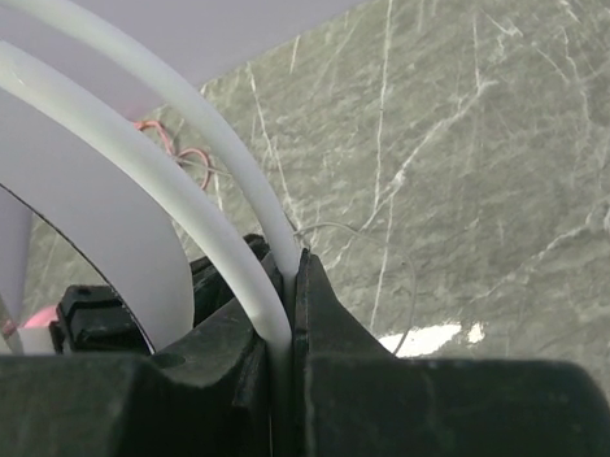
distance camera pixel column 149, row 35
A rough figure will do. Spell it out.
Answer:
seventy-two centimetres
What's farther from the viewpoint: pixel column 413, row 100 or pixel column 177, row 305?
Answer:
pixel column 413, row 100
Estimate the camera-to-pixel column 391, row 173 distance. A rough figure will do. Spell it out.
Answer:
sixty centimetres
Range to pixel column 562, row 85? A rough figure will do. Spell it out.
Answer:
fifty-two centimetres
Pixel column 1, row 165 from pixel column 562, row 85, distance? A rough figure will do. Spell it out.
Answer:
fifty-five centimetres
